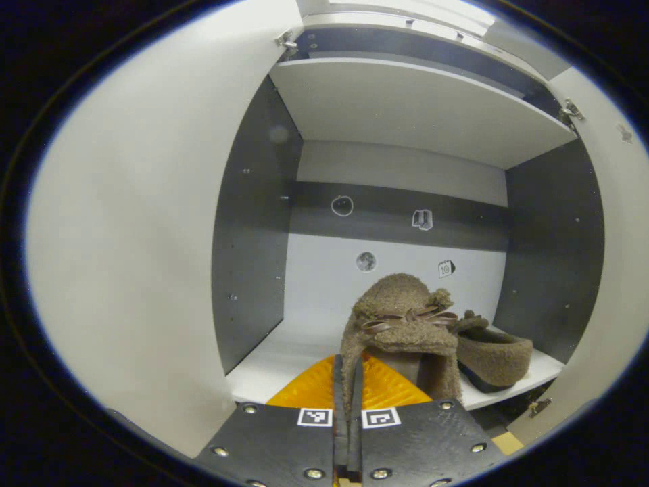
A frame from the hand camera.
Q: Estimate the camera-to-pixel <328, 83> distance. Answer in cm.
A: 24.3 cm
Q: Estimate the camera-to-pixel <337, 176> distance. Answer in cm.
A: 42.1 cm
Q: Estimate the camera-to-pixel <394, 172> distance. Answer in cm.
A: 40.1 cm
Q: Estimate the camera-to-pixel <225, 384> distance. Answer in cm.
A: 19.8 cm
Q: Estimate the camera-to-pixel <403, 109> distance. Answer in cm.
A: 27.7 cm
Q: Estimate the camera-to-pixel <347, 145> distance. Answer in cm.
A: 41.9 cm
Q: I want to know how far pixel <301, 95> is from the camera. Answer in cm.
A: 27.8 cm
